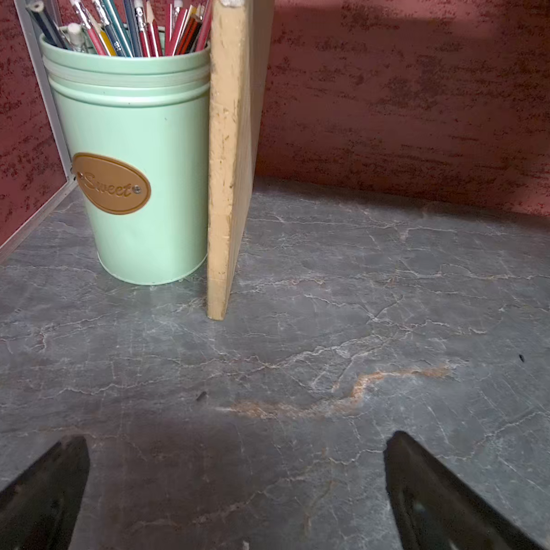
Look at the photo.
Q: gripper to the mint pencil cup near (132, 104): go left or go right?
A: For the mint pencil cup near (132, 104), it's left.
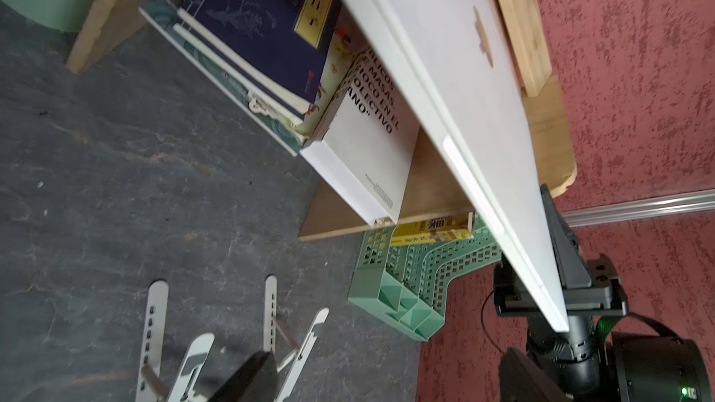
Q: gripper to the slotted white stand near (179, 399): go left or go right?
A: For the slotted white stand near (179, 399), it's left.
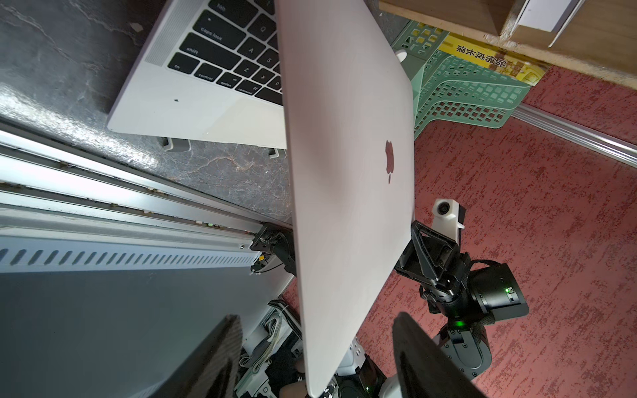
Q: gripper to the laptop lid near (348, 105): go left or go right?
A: For the laptop lid near (348, 105), it's right.
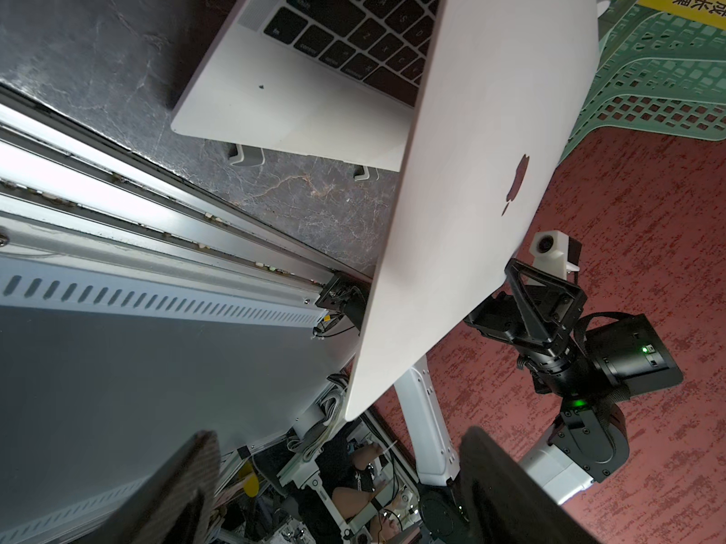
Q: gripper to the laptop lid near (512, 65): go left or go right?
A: For the laptop lid near (512, 65), it's right.
